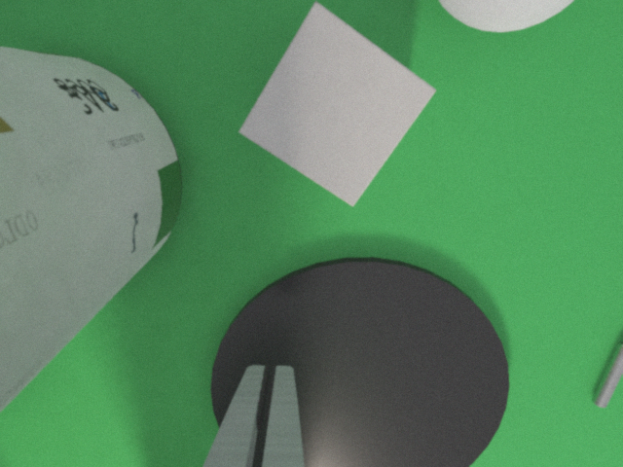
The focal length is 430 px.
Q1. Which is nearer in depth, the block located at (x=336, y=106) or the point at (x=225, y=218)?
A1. block located at (x=336, y=106)

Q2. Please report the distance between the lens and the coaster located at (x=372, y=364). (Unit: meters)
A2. 0.145

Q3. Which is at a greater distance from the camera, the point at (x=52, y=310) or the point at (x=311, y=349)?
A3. point at (x=311, y=349)

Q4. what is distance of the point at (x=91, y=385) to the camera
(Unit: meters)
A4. 0.154

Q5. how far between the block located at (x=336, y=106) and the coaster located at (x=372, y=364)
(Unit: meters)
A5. 0.090

